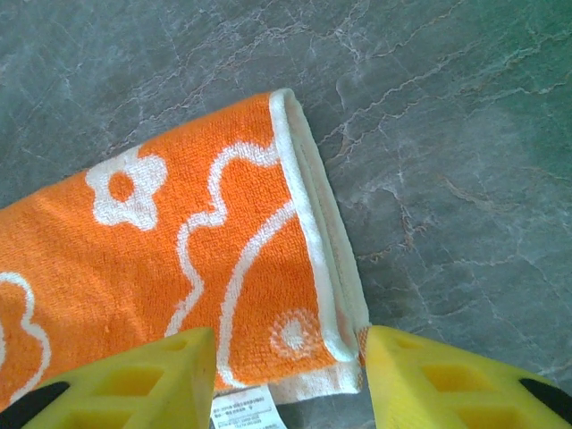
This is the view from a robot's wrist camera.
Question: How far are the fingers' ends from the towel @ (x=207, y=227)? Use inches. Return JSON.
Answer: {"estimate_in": 3.1}

